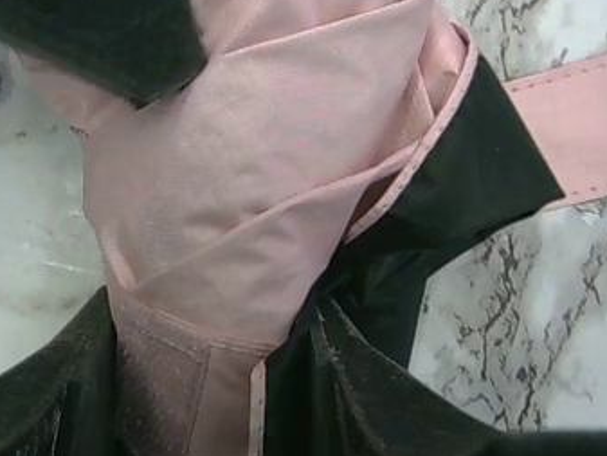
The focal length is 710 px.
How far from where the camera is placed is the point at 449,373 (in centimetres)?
16.8

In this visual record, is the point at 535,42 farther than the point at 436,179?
Yes

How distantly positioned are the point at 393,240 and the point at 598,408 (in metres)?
0.081

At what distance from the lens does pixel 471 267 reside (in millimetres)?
163

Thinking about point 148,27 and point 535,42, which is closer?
point 148,27

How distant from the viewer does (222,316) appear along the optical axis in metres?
0.109

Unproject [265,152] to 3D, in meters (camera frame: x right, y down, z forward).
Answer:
(-0.006, -0.011, 0.105)

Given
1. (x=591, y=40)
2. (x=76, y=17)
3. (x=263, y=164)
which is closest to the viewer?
(x=76, y=17)

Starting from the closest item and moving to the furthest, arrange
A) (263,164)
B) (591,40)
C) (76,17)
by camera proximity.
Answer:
1. (76,17)
2. (263,164)
3. (591,40)

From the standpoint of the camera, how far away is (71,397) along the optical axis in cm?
8.9

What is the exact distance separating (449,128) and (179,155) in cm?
4.5

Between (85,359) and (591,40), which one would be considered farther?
(591,40)

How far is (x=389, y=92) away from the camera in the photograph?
11.1 cm

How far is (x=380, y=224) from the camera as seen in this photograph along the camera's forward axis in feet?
0.391

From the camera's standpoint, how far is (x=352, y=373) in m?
0.097

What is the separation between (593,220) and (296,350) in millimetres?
83

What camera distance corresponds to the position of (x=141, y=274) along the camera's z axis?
112 mm

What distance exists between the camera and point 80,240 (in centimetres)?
16.3

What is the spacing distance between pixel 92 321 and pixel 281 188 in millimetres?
41

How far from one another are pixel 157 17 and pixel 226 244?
34mm

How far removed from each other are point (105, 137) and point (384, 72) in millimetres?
45

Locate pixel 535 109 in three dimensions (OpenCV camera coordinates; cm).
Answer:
(5.0, -2.6, 15.8)

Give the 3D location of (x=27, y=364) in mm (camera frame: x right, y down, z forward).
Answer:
(-39, 20, 98)
